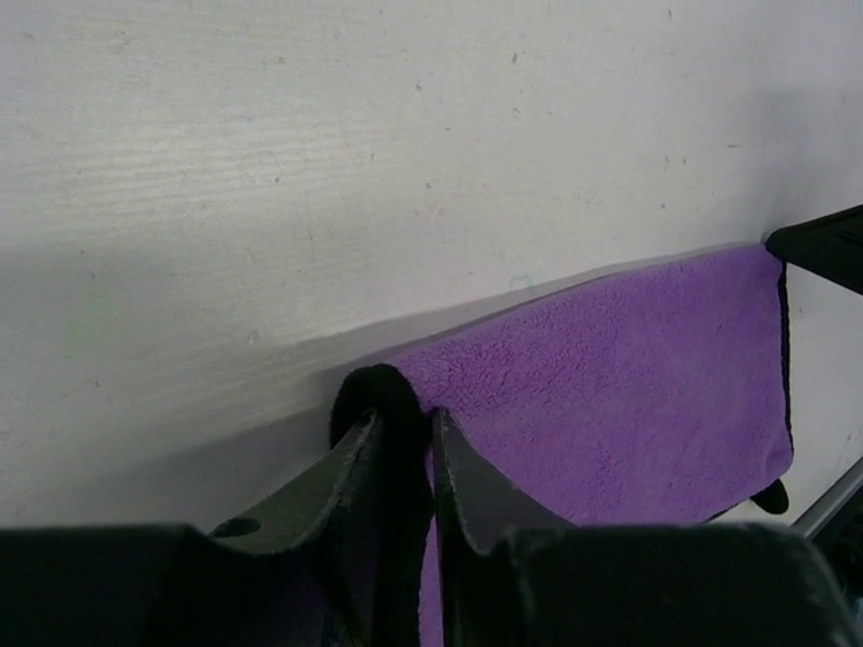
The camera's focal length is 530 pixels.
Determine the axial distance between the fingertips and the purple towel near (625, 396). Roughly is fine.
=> 2 inches.
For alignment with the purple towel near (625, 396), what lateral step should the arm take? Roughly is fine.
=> 4 inches right.
